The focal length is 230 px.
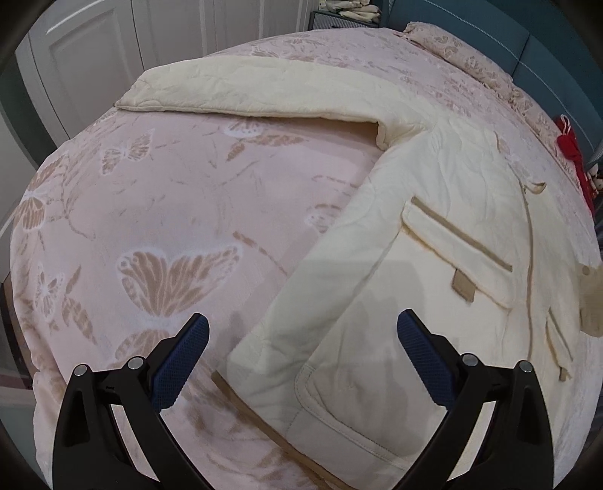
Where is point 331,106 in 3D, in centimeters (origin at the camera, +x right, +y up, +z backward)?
(3.1, 14.4, -21.1)

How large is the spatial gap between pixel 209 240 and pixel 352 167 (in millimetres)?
156

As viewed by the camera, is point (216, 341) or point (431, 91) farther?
point (431, 91)

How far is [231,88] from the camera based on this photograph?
239mm

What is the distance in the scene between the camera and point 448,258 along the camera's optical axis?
0.158 m

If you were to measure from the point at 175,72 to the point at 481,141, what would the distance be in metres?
0.510

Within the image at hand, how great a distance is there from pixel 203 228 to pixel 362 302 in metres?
0.128

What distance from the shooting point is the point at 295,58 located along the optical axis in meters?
0.346

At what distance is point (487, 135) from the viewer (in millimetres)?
298

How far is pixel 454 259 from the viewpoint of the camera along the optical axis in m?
0.158

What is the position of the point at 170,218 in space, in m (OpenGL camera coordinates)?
(-0.108, 0.022, -0.170)

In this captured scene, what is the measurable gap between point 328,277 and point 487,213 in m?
0.209

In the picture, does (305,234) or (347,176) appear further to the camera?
(347,176)

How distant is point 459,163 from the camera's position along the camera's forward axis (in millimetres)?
226

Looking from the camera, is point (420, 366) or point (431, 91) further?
point (431, 91)

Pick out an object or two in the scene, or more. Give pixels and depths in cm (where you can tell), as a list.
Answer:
- cream quilted jacket (433, 241): 16.2 cm
- pillows (464, 57)
- pink butterfly bedspread (158, 211): 17.0 cm

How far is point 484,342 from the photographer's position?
12.8cm

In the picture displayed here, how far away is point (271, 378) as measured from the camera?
0.110m
